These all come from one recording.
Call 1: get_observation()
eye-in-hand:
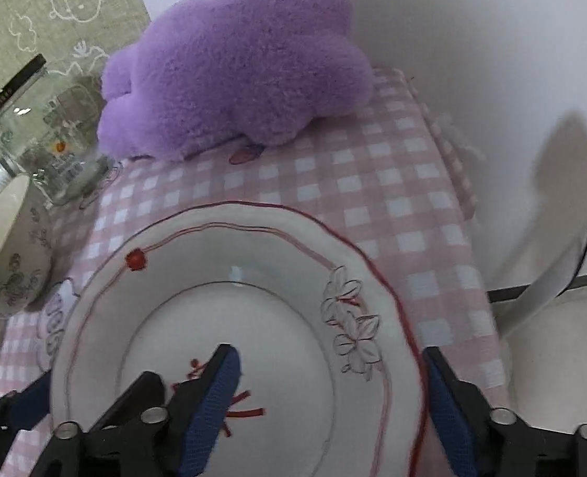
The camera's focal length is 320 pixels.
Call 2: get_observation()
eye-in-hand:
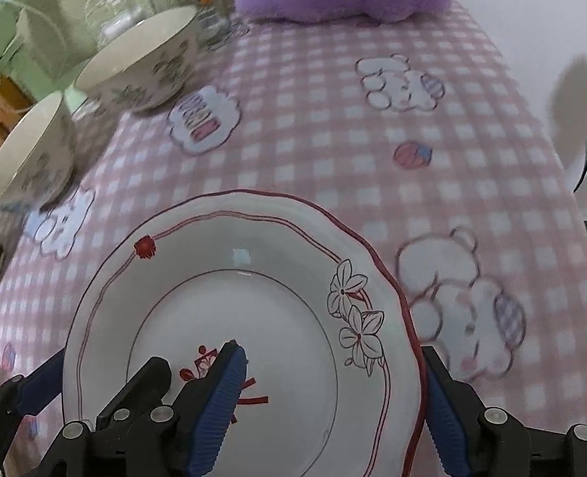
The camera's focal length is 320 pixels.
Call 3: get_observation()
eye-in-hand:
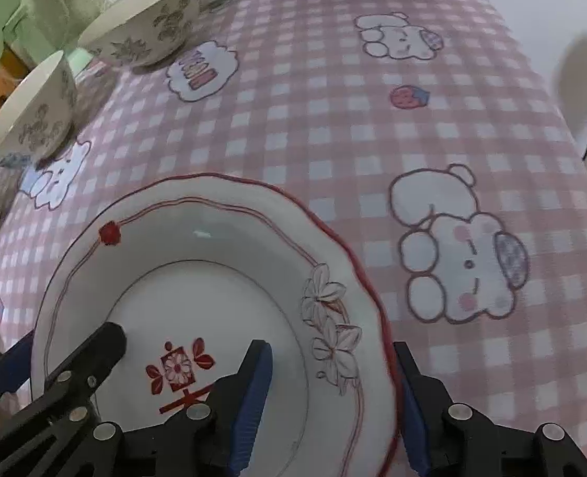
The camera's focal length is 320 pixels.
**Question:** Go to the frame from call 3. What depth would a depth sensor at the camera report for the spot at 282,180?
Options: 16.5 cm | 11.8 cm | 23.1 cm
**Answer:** 16.5 cm

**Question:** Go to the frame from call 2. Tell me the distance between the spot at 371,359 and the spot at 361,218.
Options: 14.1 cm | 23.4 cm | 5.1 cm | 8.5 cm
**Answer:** 8.5 cm

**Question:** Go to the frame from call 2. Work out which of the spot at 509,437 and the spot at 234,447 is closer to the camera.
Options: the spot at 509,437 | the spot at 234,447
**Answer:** the spot at 509,437

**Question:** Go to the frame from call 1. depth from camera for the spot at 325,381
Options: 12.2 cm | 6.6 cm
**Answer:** 12.2 cm

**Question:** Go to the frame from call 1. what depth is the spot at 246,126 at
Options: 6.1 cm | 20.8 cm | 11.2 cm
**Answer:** 20.8 cm

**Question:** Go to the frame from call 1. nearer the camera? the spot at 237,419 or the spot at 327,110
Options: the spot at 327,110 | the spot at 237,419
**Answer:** the spot at 237,419

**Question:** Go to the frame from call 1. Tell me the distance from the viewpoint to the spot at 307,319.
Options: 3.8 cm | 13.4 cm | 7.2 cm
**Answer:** 13.4 cm

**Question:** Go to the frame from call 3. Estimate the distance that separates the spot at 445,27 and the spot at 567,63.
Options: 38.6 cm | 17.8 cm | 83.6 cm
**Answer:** 38.6 cm

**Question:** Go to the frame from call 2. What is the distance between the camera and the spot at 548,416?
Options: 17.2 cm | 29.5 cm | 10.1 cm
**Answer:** 10.1 cm

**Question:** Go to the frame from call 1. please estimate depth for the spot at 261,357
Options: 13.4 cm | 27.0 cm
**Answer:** 13.4 cm

